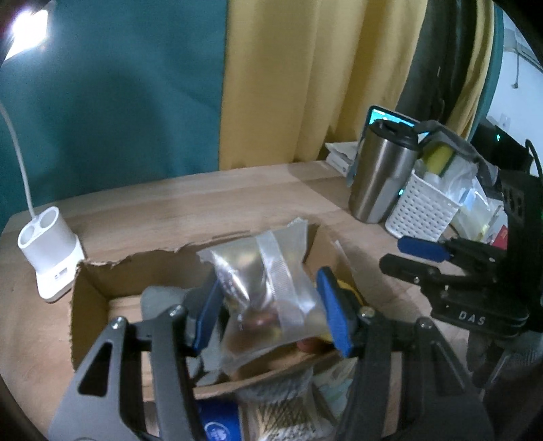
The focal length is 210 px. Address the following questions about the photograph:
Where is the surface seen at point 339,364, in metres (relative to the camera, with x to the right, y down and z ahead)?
(0.063, 0.132, 0.147)

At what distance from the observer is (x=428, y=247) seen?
0.160 meters

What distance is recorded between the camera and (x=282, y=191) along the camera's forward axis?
1.220 ft

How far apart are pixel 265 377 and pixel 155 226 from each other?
9.97 inches

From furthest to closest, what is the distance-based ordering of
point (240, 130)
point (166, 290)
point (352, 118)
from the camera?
1. point (352, 118)
2. point (240, 130)
3. point (166, 290)

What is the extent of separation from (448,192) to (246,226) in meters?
0.307

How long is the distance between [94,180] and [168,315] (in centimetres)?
38.4

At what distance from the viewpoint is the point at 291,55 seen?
256 mm

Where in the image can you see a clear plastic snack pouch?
(267, 288)

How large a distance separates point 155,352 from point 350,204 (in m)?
0.349

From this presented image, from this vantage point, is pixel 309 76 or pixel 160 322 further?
pixel 309 76

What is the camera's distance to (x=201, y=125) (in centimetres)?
31.8

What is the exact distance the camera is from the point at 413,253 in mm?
175

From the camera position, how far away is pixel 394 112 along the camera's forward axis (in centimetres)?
33.4

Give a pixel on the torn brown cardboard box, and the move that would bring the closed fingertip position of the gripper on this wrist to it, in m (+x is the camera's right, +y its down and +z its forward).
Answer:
(101, 295), offset (-0.182, 0.048, 0.027)

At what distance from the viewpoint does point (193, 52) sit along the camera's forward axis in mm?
216

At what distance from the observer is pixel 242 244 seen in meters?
0.110

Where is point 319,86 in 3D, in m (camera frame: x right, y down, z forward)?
(0.097, -0.258, 0.340)

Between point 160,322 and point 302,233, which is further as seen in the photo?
point 302,233
